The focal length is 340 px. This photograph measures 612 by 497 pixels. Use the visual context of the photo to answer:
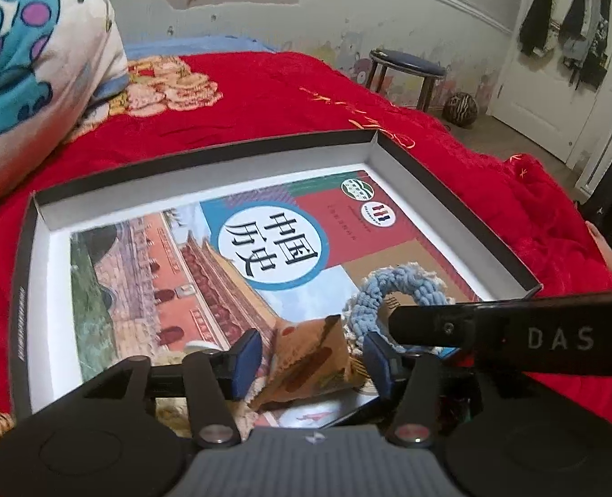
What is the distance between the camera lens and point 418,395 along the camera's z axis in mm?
73

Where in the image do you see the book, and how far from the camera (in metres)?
[212,258], 0.220 metres

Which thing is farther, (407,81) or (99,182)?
(407,81)

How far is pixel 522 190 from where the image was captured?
326mm

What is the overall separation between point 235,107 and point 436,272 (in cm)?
32.0

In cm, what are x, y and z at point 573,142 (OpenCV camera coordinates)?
(210.4, -86.3, 192.9)

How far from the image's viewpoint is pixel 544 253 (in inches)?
11.22

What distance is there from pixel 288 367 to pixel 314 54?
140.5 cm

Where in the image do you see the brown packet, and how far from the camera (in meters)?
(309, 361), 0.143 meters

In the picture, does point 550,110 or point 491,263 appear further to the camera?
point 550,110

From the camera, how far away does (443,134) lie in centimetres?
47.0

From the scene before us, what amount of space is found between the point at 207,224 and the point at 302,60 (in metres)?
0.54

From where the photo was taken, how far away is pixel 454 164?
0.37 m

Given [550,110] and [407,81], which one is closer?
[407,81]

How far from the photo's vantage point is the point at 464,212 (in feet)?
0.83

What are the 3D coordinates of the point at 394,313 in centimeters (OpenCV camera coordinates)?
(4.2, 3.1, 15.4)

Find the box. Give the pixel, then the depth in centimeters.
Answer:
(455,204), 26.0 centimeters

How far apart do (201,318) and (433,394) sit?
0.15m

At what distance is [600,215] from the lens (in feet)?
3.64

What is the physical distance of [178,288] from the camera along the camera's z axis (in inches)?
7.88
